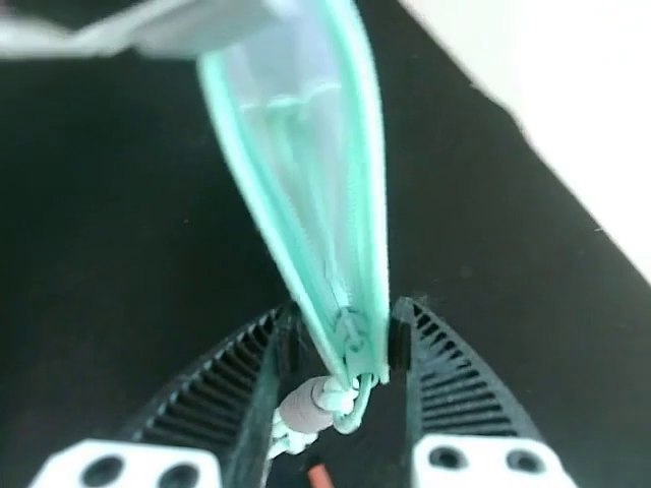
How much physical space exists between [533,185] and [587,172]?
4.8cm

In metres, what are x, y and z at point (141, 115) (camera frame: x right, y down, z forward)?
(-0.130, -0.089, 0.339)

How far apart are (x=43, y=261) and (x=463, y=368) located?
276mm

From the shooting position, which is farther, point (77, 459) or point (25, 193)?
point (25, 193)

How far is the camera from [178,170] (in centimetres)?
32.8

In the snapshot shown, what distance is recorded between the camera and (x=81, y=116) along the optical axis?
12.89 inches

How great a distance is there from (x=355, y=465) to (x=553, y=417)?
159mm

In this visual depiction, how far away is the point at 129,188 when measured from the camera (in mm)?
315

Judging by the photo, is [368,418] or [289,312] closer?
[289,312]

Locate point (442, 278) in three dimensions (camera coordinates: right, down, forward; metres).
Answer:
(0.094, 0.031, 0.352)

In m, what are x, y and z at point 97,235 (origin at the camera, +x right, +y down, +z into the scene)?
(-0.144, -0.001, 0.300)

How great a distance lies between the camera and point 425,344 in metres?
0.109

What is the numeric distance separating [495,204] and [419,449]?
33.4 centimetres

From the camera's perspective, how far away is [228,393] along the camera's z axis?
9.5 cm

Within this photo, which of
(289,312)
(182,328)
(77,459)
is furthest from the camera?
(182,328)

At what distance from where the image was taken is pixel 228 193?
1.080 feet

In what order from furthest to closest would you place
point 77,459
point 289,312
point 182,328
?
1. point 182,328
2. point 289,312
3. point 77,459

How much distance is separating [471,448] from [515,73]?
391 millimetres

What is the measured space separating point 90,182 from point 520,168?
33.2 cm

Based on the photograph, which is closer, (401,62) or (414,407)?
(414,407)

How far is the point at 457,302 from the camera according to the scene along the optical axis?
0.352 m

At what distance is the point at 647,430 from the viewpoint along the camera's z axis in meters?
0.353

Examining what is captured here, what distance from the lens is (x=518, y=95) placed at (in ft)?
1.314
